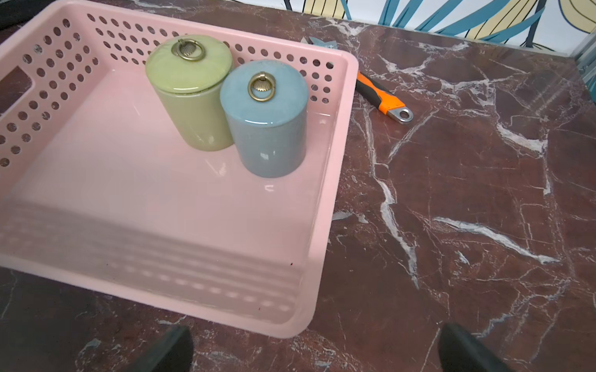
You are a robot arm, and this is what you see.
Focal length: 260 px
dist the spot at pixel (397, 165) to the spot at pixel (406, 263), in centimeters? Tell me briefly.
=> Just about 11.0 centimeters.
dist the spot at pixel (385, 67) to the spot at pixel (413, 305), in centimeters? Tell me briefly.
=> Just about 31.4 centimeters.
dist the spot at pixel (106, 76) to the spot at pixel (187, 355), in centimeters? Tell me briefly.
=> Just about 39.7 centimeters.
